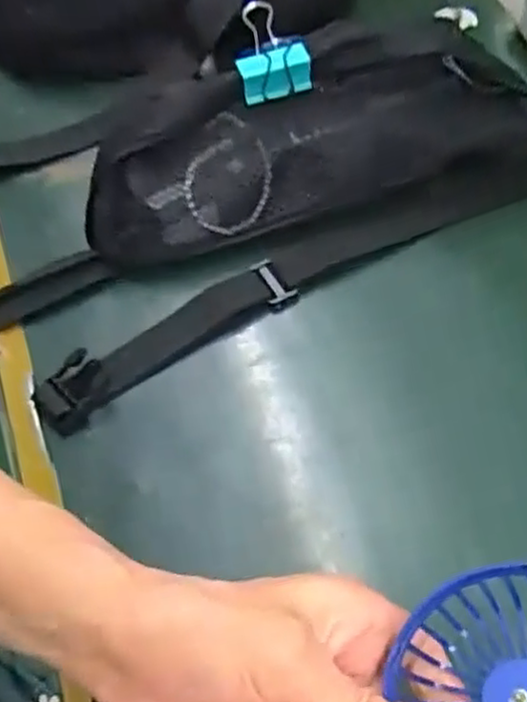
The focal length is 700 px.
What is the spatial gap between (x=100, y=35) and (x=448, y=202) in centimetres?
27.0

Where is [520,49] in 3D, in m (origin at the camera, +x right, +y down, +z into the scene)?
(0.187, -0.207, 0.530)

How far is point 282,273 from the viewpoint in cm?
45.6

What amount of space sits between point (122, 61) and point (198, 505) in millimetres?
339

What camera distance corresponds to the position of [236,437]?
0.394 metres

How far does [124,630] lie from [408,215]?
32.5cm

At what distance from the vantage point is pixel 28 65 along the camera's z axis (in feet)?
1.939

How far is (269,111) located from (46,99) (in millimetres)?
194

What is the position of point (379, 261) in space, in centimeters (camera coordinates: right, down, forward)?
(7.6, -5.1, 45.3)

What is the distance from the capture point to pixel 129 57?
0.562 m

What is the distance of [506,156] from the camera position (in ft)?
1.514

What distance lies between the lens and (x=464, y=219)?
1.526ft

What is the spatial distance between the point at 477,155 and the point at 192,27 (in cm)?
22.1

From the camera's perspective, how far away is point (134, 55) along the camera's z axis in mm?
561

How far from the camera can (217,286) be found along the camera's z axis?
45.3 centimetres

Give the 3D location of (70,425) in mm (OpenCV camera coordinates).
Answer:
(-102, 46, 405)

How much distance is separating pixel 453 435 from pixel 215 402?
0.446 feet

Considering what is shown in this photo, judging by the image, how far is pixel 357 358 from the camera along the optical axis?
414mm
